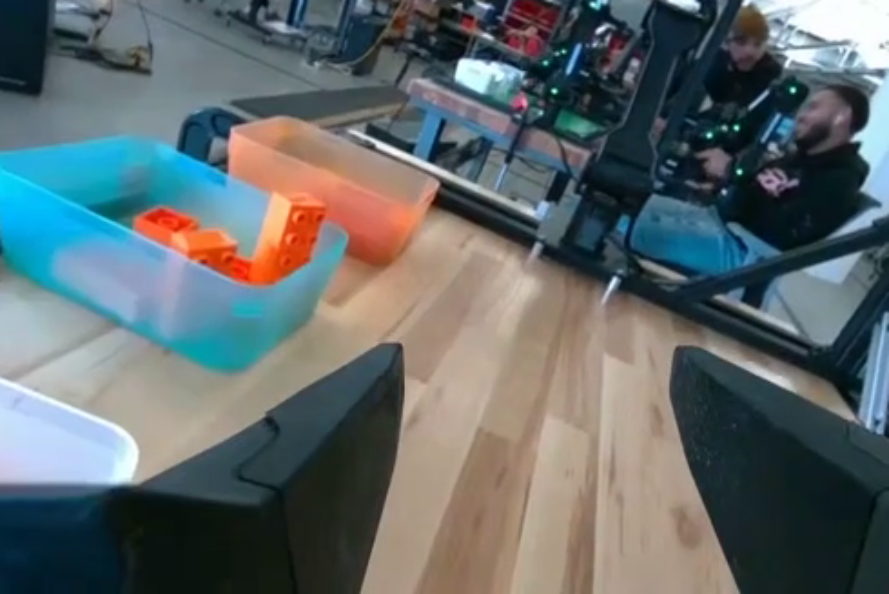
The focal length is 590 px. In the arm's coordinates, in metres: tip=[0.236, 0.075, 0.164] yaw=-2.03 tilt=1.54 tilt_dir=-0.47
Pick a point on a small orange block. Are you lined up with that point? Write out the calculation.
Small orange block: at (158, 222)
Going straight down, the gripper lands: below the picture
Gap right in the picture ≈ -0.217 m
Gap up in the picture ≈ 0.312 m
Picture right, in the arm's axes = (cos(yaw), sin(yaw)) = (cos(-2.03), sin(-2.03)) = (-0.443, -0.896)
Picture up, in the arm's axes = (-sin(yaw), cos(yaw)) = (0.896, -0.443)
Move = gap right * picture right + gap up * picture up = -0.217 * (-0.443, -0.896) + 0.312 * (0.896, -0.443) = (0.376, 0.056) m
Goal = tip + move = (0.236, 0.075) + (0.376, 0.056) = (0.612, 0.131) m
Length of the move = sqrt(0.376^2 + 0.056^2) = 0.380 m
Lined up (within 0.02 m)? 0.380 >= 0.02, so no
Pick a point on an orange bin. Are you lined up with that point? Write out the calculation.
Orange bin: at (372, 202)
Going straight down, the gripper lands: below the picture
Gap right in the picture ≈ -0.086 m
Gap up in the picture ≈ 0.415 m
Picture right, in the arm's axes = (cos(yaw), sin(yaw)) = (cos(-2.03), sin(-2.03)) = (-0.443, -0.896)
Picture up, in the arm's axes = (-sin(yaw), cos(yaw)) = (0.896, -0.443)
Move = gap right * picture right + gap up * picture up = -0.086 * (-0.443, -0.896) + 0.415 * (0.896, -0.443) = (0.410, -0.107) m
Goal = tip + move = (0.236, 0.075) + (0.410, -0.107) = (0.646, -0.032) m
Length of the move = sqrt(0.410^2 + (-0.107)^2) = 0.424 m
Lined up (within 0.02 m)? 0.424 >= 0.02, so no
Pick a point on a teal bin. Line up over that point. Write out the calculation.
Teal bin: at (58, 227)
Going straight down, the gripper lands: below the picture
Gap right in the picture ≈ -0.226 m
Gap up in the picture ≈ 0.218 m
Picture right, in the arm's axes = (cos(yaw), sin(yaw)) = (cos(-2.03), sin(-2.03)) = (-0.443, -0.896)
Picture up, in the arm's axes = (-sin(yaw), cos(yaw)) = (0.896, -0.443)
Move = gap right * picture right + gap up * picture up = -0.226 * (-0.443, -0.896) + 0.218 * (0.896, -0.443) = (0.295, 0.106) m
Goal = tip + move = (0.236, 0.075) + (0.295, 0.106) = (0.531, 0.181) m
Length of the move = sqrt(0.295^2 + 0.106^2) = 0.313 m
Lined up to begin with (within 0.02 m)? 0.313 >= 0.02, so no
